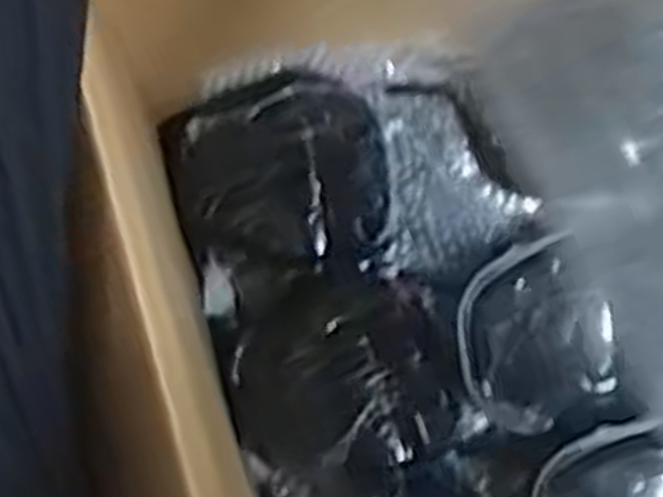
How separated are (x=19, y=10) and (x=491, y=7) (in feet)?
1.109

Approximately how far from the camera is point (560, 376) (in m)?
0.665

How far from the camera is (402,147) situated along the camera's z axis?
731 mm

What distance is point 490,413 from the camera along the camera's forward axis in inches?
26.66

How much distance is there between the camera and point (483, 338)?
0.678 m

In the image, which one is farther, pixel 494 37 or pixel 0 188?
pixel 494 37

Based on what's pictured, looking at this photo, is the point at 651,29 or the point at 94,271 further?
the point at 651,29

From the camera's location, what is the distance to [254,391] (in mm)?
647

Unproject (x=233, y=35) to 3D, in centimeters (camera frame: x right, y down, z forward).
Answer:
(-6.2, -13.4, 71.1)

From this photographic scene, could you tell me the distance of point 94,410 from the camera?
0.537 m

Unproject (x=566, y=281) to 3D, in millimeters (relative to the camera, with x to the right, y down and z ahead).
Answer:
(139, 19, 674)

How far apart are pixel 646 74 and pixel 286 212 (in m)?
0.238

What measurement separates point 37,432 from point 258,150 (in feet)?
0.716

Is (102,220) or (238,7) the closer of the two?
(102,220)

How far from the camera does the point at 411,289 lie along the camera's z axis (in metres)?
0.714

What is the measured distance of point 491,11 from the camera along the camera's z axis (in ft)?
2.307

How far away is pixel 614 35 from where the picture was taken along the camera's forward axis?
695mm

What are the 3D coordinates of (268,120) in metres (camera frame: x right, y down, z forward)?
(-0.038, -0.077, 0.678)

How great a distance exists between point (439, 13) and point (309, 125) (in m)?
0.115

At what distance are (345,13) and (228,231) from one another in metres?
0.159

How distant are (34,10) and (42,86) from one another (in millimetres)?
35
